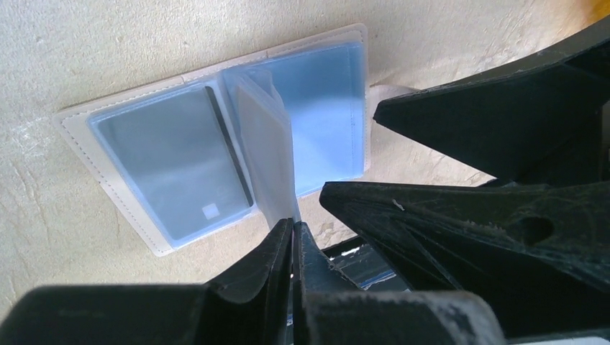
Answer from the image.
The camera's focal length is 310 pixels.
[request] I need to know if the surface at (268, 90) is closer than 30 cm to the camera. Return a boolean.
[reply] true
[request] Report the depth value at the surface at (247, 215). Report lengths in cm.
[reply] I'd say 21.3 cm.
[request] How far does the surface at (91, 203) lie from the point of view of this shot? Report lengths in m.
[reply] The depth is 0.166 m.
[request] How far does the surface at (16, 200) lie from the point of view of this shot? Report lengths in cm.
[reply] Its depth is about 15.0 cm.
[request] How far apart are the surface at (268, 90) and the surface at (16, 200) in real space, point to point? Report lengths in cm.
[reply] Straight line: 13.5 cm.
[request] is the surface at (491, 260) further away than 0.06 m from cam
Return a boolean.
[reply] true
